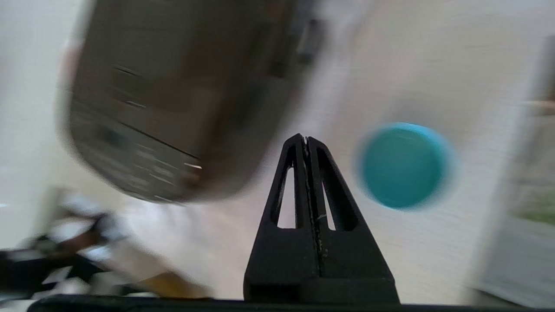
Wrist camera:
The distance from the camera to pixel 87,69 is 35.5 centimetres.
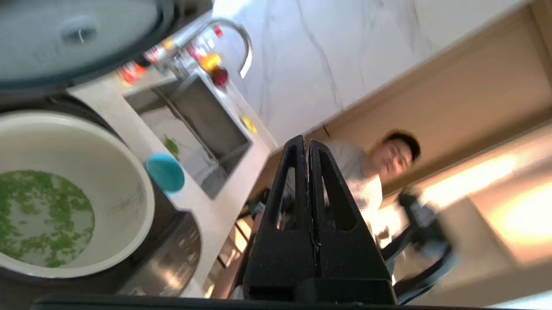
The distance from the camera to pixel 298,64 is 132.9 centimetres.
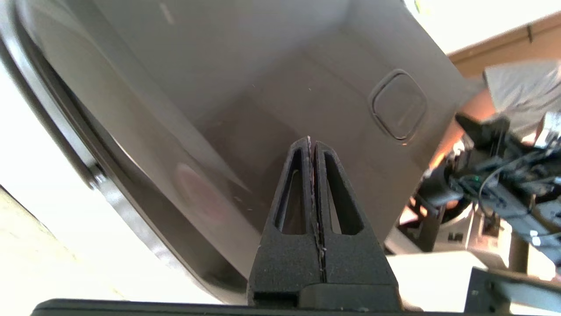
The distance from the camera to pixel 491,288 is 34.9 centimetres.
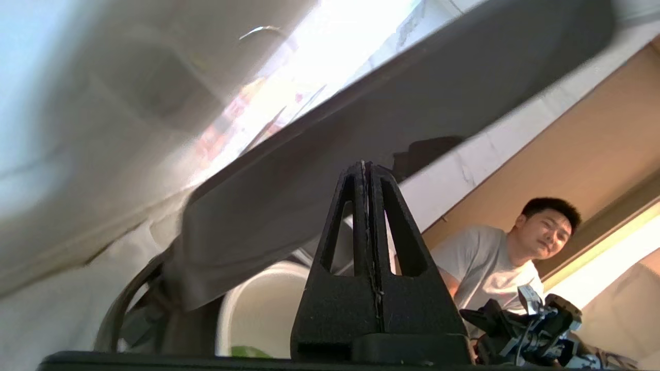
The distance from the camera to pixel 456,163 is 131.5 centimetres.
